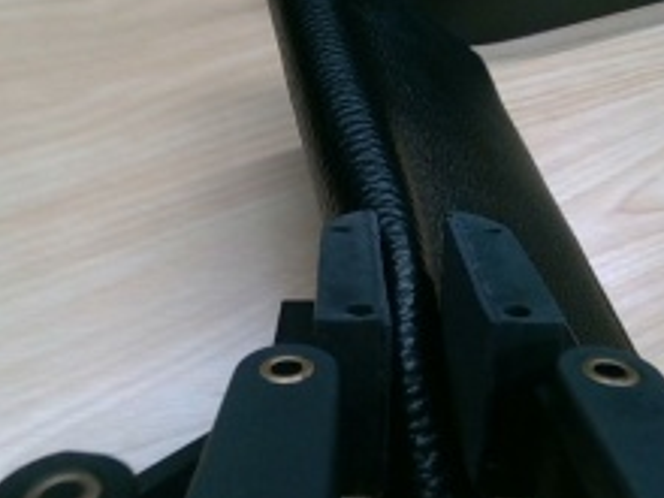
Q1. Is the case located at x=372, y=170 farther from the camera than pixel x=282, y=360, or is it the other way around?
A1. The case located at x=372, y=170

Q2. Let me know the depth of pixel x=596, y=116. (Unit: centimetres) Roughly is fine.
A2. 24 centimetres

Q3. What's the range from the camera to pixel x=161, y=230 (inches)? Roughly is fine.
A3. 8 inches

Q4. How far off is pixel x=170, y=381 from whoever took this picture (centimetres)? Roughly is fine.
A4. 17 centimetres

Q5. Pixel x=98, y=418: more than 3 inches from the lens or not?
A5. Yes

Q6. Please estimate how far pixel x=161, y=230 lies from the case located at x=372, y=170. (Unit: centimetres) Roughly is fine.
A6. 9 centimetres

